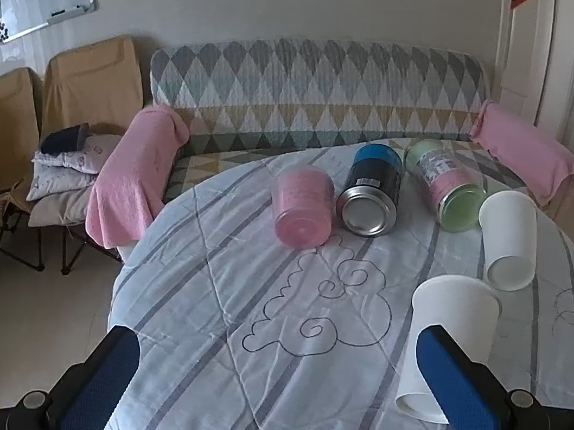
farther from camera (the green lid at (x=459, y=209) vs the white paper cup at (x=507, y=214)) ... The green lid
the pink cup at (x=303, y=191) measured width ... 0.06 m
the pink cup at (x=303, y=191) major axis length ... 0.08 m
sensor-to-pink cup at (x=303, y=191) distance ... 0.32 m
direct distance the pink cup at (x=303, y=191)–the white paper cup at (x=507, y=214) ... 0.21 m
